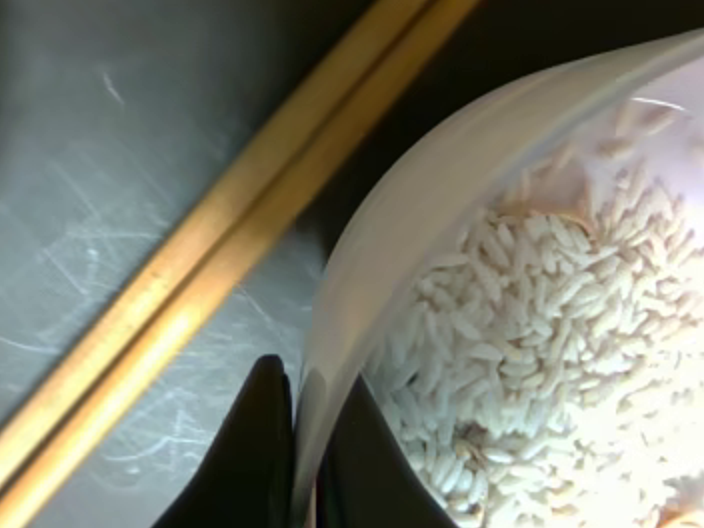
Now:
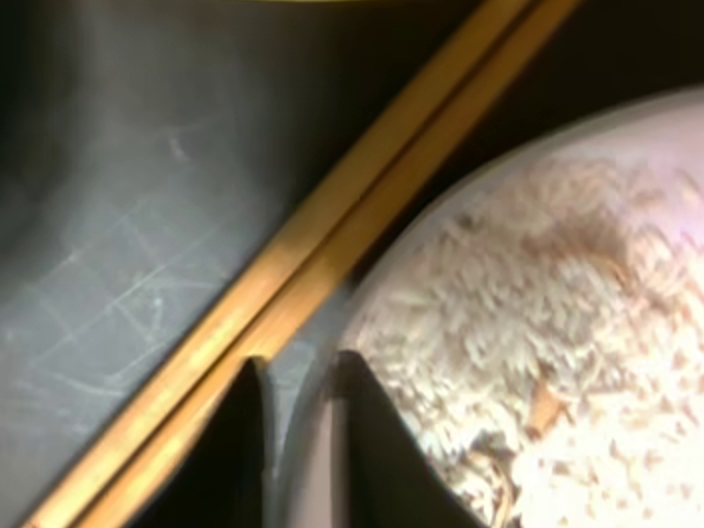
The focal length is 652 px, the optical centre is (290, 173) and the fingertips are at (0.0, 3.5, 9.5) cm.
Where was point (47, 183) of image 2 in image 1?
out of view
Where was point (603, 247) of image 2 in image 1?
[569, 197]
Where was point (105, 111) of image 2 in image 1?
[29, 45]
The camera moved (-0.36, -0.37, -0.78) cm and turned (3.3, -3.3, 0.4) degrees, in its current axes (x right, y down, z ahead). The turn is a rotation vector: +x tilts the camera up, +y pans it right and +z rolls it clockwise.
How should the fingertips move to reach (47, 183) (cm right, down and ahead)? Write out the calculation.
Match in image 1: out of view, so can't triangulate
Estimated depth ≈ 12.9 cm
Right of the camera = (x - centre x) · depth / focal length = (47 - 290) · 12.9 / 652 = -4.8 cm
Down from the camera = (y - centre y) · depth / focal length = (183 - 173) · 12.9 / 652 = 0.2 cm
From the fingertips = (right, down, depth) - fingertips = (-4.8, 0.2, 12.9) - (0.0, 3.5, 9.5) = (-4.8, -3.3, 3.4) cm
Between the fingers? no
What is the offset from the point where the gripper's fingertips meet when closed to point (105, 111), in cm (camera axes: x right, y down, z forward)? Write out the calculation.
Match in image 1: (29, 45)
Lens distortion: small
Corrected for the turn = (29, 45) rotated by (-3.3, 3.3, -0.4) degrees = (73, 87)
Parallax in x = 73 - 105 = -32 px
Pixels from centre = 73 - 290 = -217 px
Depth = (focal length · move right - pixels from centre · move ahead) / parallax = (652 · (-0.36) - (-217) · (-0.78)) / (-32) = (-234.72 - 169.26) / (-32) = -403.98 / (-32) = 12.6 cm
Right of the camera = (x - centre x) · depth / focal length = (105 - 290) · 12.6 / 652 = -3.6 cm
Down from the camera = (y - centre y) · depth / focal length = (111 - 173) · 12.6 / 652 = -1.2 cm
From the fingertips = (right, down, depth) - fingertips = (-3.6, -1.2, 12.6) - (0.0, 3.5, 9.5) = (-3.6, -4.7, 3.1) cm
Between the fingers? no
